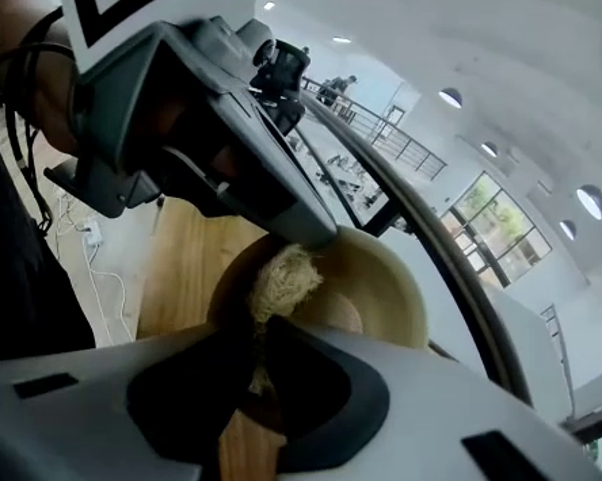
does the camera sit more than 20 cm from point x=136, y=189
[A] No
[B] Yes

A

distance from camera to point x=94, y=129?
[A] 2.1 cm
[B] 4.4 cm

B

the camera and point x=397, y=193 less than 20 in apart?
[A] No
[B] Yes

A

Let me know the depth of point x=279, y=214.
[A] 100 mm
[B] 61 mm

A

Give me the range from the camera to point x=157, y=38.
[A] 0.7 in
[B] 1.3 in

B

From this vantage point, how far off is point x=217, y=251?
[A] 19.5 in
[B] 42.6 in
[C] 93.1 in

A

